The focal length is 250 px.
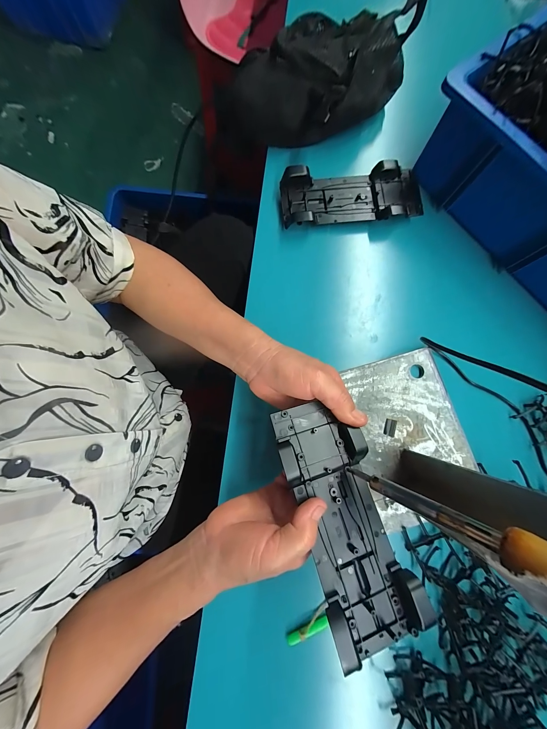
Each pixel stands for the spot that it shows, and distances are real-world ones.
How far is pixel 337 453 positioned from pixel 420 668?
0.811ft

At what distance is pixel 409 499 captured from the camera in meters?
0.17

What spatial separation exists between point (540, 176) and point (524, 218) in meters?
0.05

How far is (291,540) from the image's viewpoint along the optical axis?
0.19m

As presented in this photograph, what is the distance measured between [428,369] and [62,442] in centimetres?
38.5

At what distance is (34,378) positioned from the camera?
16.5 cm

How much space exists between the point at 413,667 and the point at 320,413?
0.946 feet

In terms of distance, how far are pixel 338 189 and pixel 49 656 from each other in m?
0.59

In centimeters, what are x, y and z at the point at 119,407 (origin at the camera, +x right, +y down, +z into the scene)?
(-13.7, 3.9, 22.1)

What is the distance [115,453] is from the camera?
211 millimetres

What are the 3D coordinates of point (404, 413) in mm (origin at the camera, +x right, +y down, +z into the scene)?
(165, 62, 313)

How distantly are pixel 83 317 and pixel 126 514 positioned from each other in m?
0.18

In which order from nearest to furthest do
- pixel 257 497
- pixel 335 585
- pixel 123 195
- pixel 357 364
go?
pixel 335 585 < pixel 257 497 < pixel 357 364 < pixel 123 195

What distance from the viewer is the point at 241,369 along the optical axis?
26.1 cm

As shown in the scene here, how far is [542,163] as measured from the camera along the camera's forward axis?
0.26 meters

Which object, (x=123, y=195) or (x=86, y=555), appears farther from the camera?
(x=123, y=195)

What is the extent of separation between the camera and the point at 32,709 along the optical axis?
193mm

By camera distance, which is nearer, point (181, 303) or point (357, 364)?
point (181, 303)

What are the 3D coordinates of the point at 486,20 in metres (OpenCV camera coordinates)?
(0.514, -0.831, 0.600)

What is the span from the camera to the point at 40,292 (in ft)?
0.59

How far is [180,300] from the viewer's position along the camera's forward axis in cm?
26.9

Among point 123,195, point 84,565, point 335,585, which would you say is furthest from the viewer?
point 123,195
